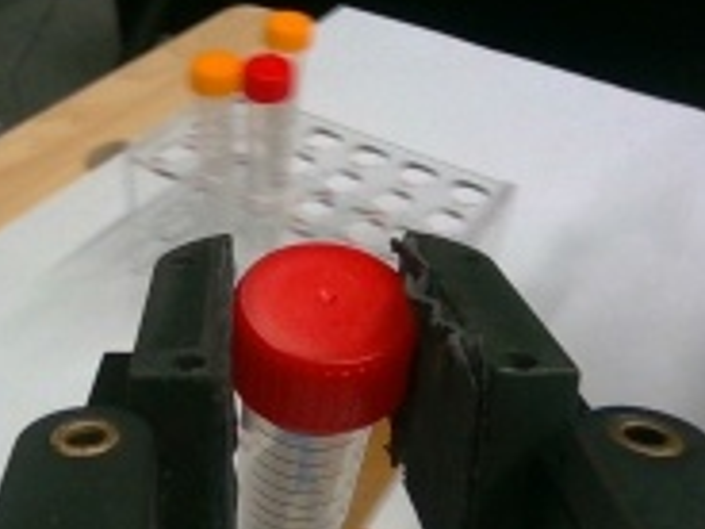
Prompt: What's the distance to the red-capped tube located at (308,454) from the camera position? Don't guess: give "n/a" if it isn't shown.
Response: 92 mm

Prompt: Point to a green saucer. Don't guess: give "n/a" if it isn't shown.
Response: n/a

